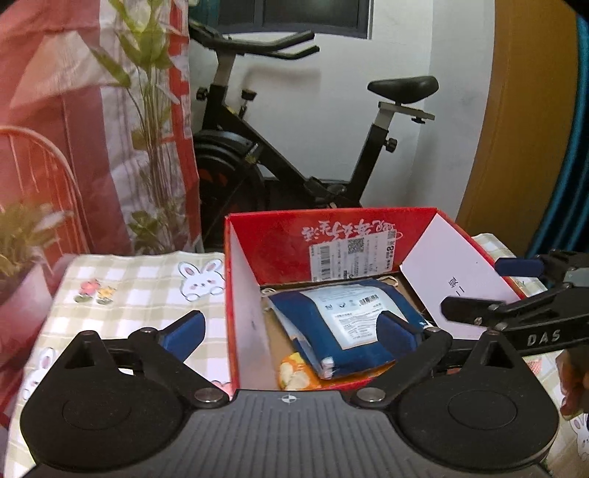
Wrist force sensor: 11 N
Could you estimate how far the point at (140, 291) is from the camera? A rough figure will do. 15 in.
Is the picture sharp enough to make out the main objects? Yes, it's fairly sharp
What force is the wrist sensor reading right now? The wrist force sensor reads 11 N.
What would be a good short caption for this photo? Robot gripper reaching toward an open box
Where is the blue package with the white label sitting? Inside the open red box
